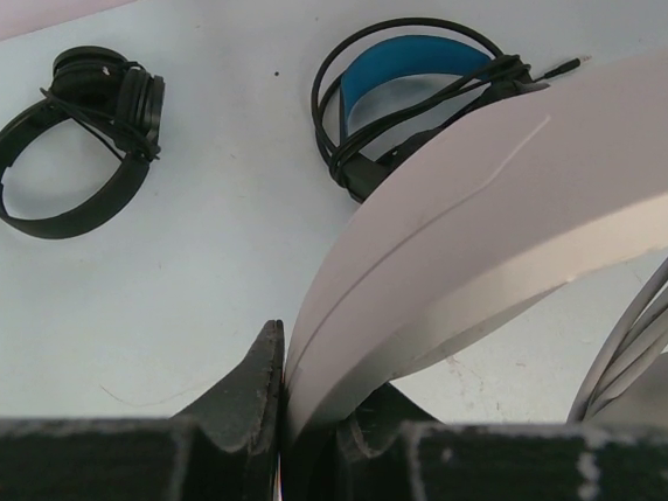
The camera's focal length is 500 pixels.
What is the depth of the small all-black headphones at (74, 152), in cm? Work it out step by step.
Actual size ≈ 16.6 cm
Endpoints: (17, 228), (141, 66)
Apparent size = √((141 - 17)² + (228 - 66)²) = 204 px
Depth = focal length · actual size / apparent size = 500 · 16.6 / 204 = 40.7 cm
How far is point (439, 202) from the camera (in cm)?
7.3
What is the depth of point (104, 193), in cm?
38.9
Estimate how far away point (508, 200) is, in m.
0.07
